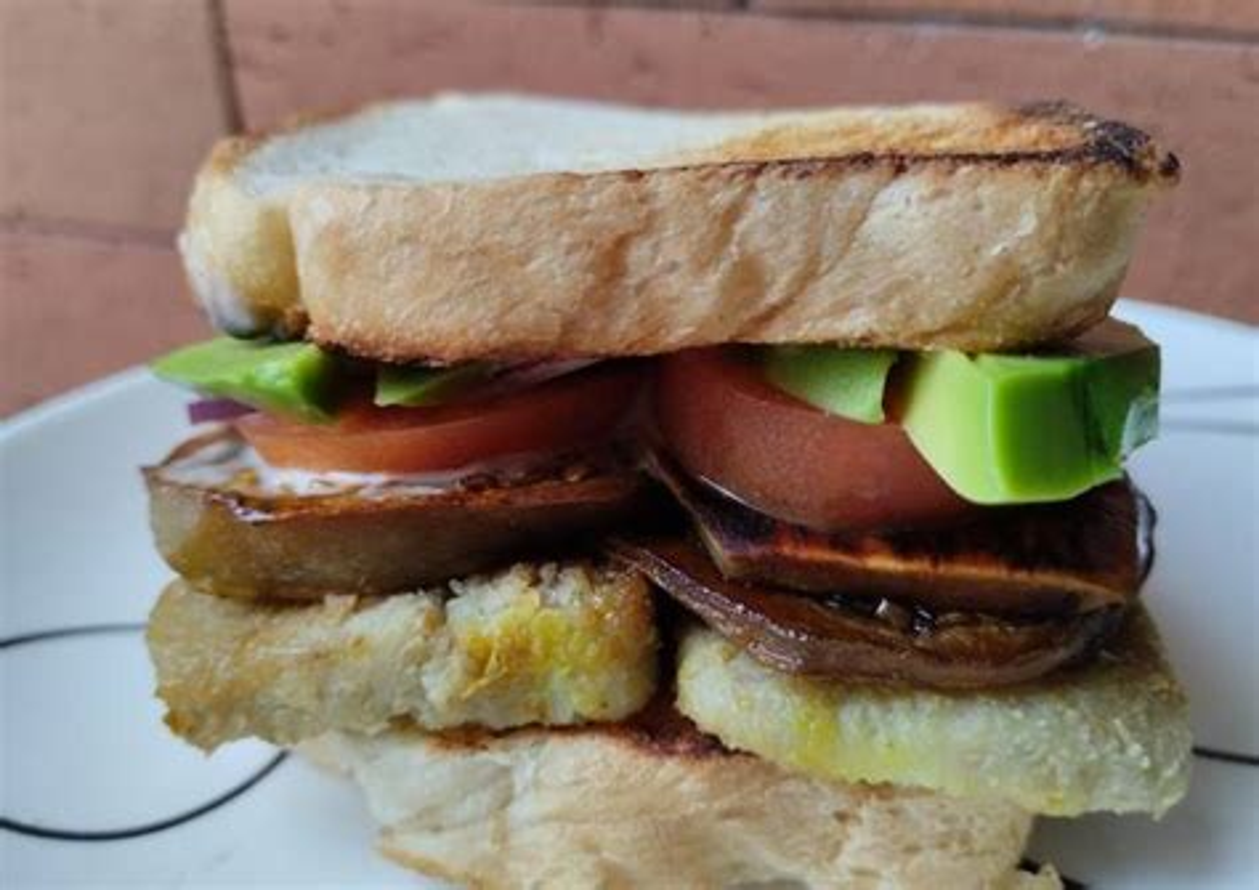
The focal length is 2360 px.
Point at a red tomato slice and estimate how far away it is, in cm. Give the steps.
Location: (450, 426)
Edge pixels: (258, 452), (630, 405)
Size in the image = sqrt((630 - 258)^2 + (452 - 405)^2) = 375 px
Real size: about 4.7 cm
Distance = focal length * real size / size in the image = 2360 * 4.7 / 375 = 29.6 cm
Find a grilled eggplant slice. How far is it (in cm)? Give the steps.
Location: (864, 630)
Edge pixels: (609, 551), (1082, 657)
Size in the image = sqrt((1082 - 609)^2 + (657 - 551)^2) = 485 px
Real size: about 5.5 cm
Distance = focal length * real size / size in the image = 2360 * 5.5 / 485 = 26.8 cm
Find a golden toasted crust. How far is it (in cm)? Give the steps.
Location: (694, 243)
Edge pixels: (192, 267), (1172, 179)
Size in the image = sqrt((1172 - 192)^2 + (267 - 179)^2) = 984 px
Real size: about 11.3 cm
Distance = focal length * real size / size in the image = 2360 * 11.3 / 984 = 27.1 cm
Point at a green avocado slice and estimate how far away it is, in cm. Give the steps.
Location: (1034, 415)
Edge pixels: (909, 437), (1156, 394)
Size in the image = sqrt((1156 - 909)^2 + (437 - 394)^2) = 251 px
Real size: about 2.7 cm
Distance = focal length * real size / size in the image = 2360 * 2.7 / 251 = 25.4 cm
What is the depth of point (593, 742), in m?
0.284
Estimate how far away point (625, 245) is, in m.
0.271
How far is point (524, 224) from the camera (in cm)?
27.3
